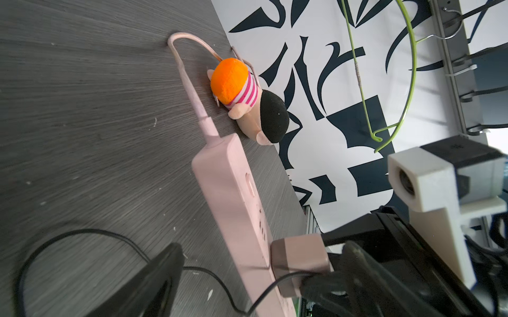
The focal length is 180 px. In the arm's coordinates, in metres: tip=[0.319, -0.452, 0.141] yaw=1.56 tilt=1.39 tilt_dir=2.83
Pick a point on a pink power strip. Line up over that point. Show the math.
Pink power strip: pixel (221, 168)
Where the gripper would land: (132, 279)
Offset right in the image ≈ -0.031 m, ignoring height (the point only appears right of the landing spot because of the viewpoint)
Offset up in the image ≈ 0.035 m
Image right, in the arm's axes = (cos(yaw), sin(yaw)) = (cos(1.56), sin(1.56)) = (0.011, 1.000)
Image up, in the arm's axes = (-sin(yaw), cos(yaw)) = (-1.000, 0.011)
Move = offset right × image right + offset up × image up = -0.031 × (0.011, 1.000) + 0.035 × (-1.000, 0.011) = (-0.035, -0.031) m
Goal = tip + move = (0.319, -0.452) + (-0.035, -0.031) = (0.284, -0.483) m
Distance to move = √((-0.035)² + (-0.031)²) = 0.047 m
Lined up before the move (within 0.02 m)? 0.047 ≥ 0.02, so no
